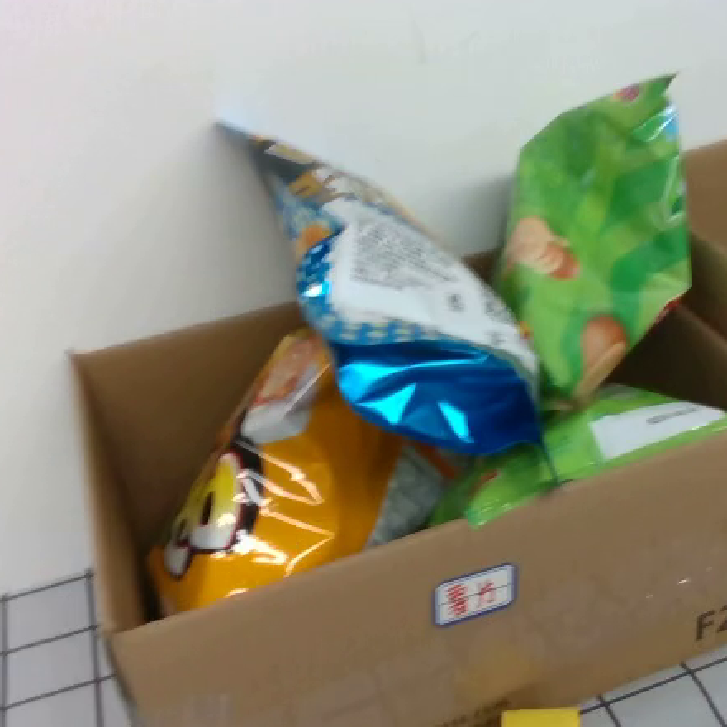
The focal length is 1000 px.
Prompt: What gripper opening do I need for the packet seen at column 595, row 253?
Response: 9 centimeters.

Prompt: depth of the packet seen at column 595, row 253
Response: 48 centimeters.

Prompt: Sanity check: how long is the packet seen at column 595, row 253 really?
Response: 14 centimeters.

